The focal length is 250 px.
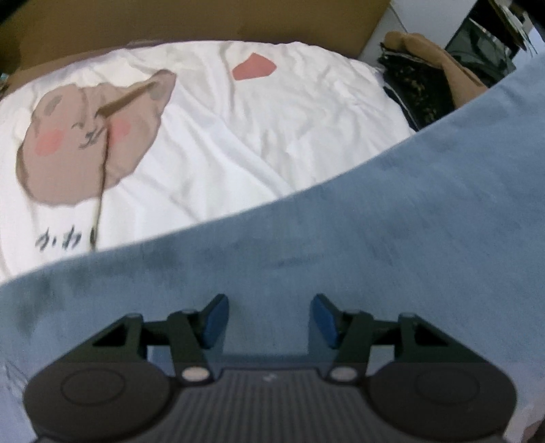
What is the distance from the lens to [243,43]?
285 mm

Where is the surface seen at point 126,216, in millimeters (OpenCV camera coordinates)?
(-98, -14, 147)

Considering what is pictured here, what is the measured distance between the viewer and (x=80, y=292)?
114mm

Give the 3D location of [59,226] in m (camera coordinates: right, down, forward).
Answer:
(-0.154, -0.008, 0.132)

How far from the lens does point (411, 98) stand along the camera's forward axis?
27.5 cm

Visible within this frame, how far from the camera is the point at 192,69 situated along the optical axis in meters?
0.22

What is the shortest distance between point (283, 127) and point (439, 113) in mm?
209

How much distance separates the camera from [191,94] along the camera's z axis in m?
0.20

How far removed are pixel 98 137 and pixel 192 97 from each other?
0.09 m

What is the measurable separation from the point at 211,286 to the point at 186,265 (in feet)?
0.06

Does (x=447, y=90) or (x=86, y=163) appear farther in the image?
(x=447, y=90)

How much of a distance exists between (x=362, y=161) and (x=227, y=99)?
0.14 m

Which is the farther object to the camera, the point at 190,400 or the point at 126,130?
the point at 126,130

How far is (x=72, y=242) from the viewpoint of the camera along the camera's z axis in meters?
0.13

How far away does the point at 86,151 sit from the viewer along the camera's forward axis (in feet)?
0.53

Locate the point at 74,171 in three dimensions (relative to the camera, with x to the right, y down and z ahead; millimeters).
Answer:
(-162, -54, 151)

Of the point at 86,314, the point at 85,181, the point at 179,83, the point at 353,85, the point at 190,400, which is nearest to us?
the point at 190,400

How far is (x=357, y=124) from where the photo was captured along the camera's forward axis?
24.3 centimetres

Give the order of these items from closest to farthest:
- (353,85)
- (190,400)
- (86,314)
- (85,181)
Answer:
(190,400) → (86,314) → (85,181) → (353,85)

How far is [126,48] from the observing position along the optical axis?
0.23m

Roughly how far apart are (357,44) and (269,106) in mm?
250

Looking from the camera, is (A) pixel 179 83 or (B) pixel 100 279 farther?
(A) pixel 179 83

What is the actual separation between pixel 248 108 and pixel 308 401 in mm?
235
